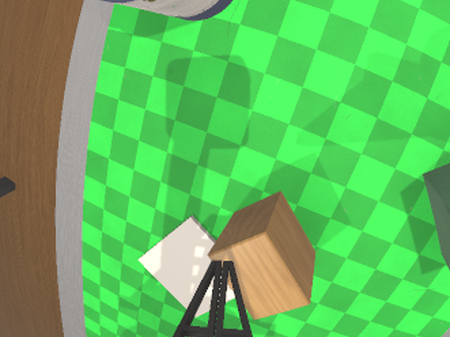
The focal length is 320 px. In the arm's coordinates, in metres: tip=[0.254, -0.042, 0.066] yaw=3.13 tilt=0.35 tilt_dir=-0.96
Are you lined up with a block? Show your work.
Block: pixel (268, 257)
Going straight down, the gripper lands at: (259, 196)
Offset right in the picture ≈ 0.014 m
Offset up in the picture ≈ -0.006 m
Picture right, in the arm's axes = (cos(yaw), sin(yaw)) = (cos(3.13), sin(3.13)) = (-1.000, 0.012)
Picture up, in the arm's axes = (-sin(yaw), cos(yaw)) = (-0.012, -1.000)
Move = offset right × picture right + offset up × picture up = 0.014 × (-1.000, 0.012) + (-0.006) × (-0.012, -1.000) = (-0.014, 0.006) m
Goal = tip + move = (0.254, -0.042) + (-0.014, 0.006) = (0.240, -0.036) m
Distance to move = √((-0.014)² + 0.006²) = 0.015 m
Lined up (within 0.02 m)? 0.015 < 0.02, so yes
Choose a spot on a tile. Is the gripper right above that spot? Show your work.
Tile: pixel (184, 262)
Going straight down, the gripper lands at: (259, 196)
Offset right in the picture ≈ -0.046 m
Offset up in the picture ≈ -0.053 m
Picture right, in the arm's axes = (cos(yaw), sin(yaw)) = (cos(3.13), sin(3.13)) = (-1.000, 0.012)
Picture up, in the arm's axes = (-sin(yaw), cos(yaw)) = (-0.012, -1.000)
Move = offset right × picture right + offset up × picture up = -0.046 × (-1.000, 0.012) + (-0.053) × (-0.012, -1.000) = (0.047, 0.052) m
Goal = tip + move = (0.254, -0.042) + (0.047, 0.052) = (0.301, 0.010) m
Distance to move = √(0.047² + 0.052²) = 0.070 m
Lined up (within 0.02 m)? 0.070 ≥ 0.02, so no
